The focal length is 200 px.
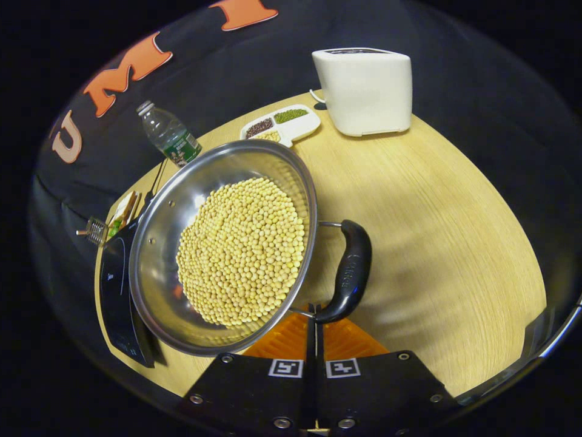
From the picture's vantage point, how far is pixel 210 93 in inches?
18.05

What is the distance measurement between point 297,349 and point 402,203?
0.192 metres

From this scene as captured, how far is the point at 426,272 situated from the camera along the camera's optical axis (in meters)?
0.144

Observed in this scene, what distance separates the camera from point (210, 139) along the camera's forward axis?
19.61 inches

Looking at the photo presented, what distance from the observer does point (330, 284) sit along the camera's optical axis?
0.569 ft

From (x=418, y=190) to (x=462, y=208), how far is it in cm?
6.2

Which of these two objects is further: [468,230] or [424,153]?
[424,153]

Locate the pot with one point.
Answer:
(227, 243)

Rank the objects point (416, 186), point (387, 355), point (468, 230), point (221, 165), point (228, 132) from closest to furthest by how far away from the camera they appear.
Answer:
point (387, 355)
point (468, 230)
point (416, 186)
point (221, 165)
point (228, 132)

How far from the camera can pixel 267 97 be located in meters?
0.521

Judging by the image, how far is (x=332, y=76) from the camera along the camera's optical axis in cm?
18.2

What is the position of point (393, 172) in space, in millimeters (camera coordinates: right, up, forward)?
(129, 69, 217)

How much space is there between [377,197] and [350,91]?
0.164 metres

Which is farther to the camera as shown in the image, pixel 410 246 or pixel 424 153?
pixel 424 153

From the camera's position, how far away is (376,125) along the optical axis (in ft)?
0.765

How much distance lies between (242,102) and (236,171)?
45.2cm

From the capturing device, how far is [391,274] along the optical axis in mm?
157

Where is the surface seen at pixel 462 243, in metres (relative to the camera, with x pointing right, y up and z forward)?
(0.175, -0.028, 0.139)
